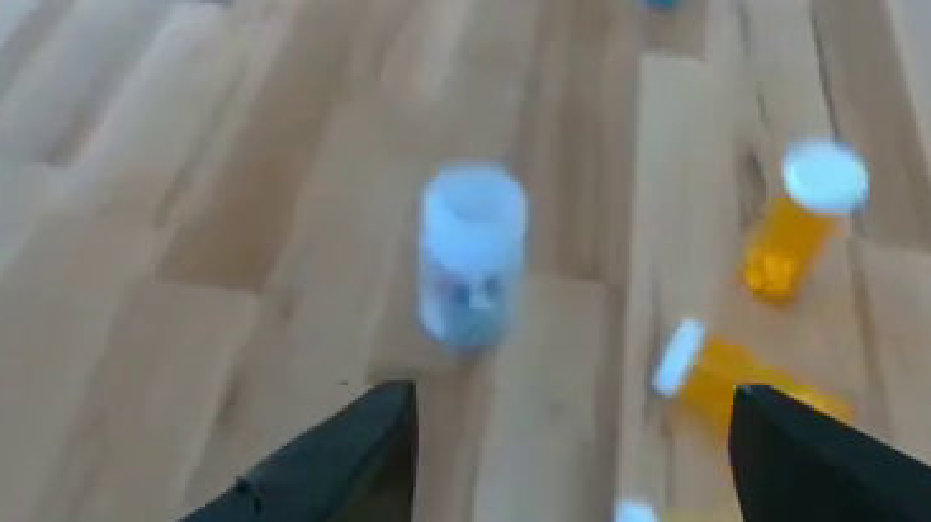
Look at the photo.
Gripper needs to go left or right to reach the orange bottle located at (703, 366)?
A. right B. left
A
distance gripper fingertips→the yellow bottle located at (823, 168)?
A. 19.5 cm B. 37.0 cm C. 10.3 cm
A
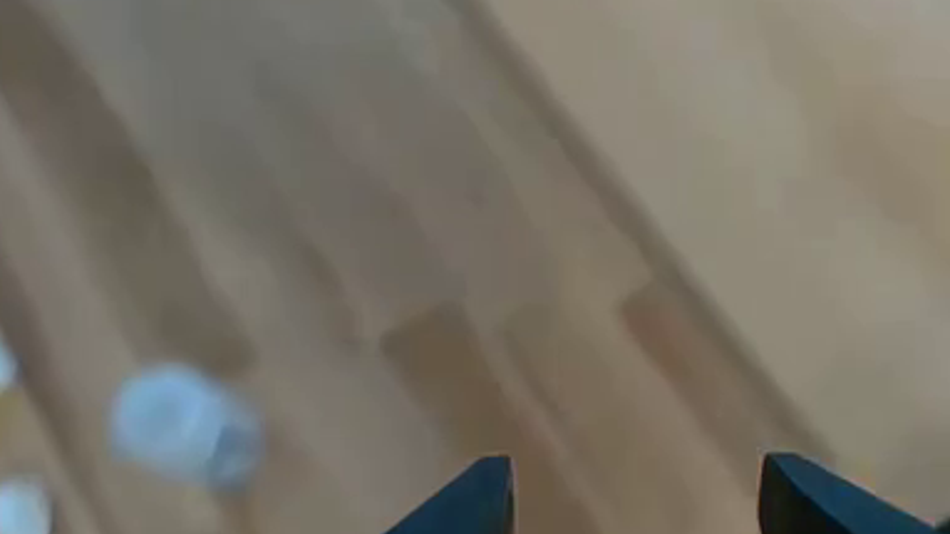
Gripper needs to go left or right to reach the pale round cap located at (21, 500)?
A. left B. right
A
